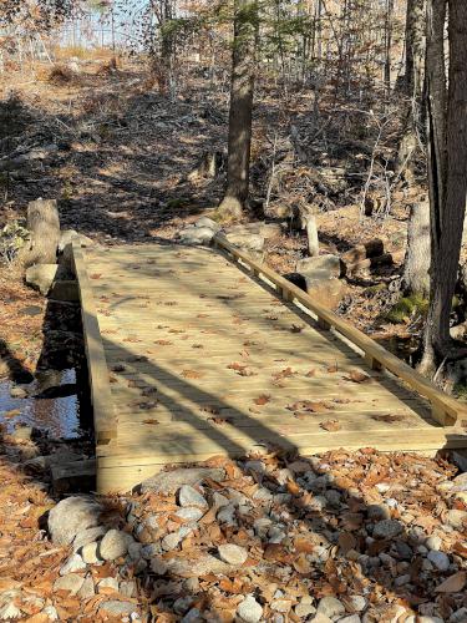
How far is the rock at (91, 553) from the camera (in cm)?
368.9
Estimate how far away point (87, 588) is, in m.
3.44
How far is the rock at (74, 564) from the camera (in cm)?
363.3
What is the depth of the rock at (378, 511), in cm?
387.1
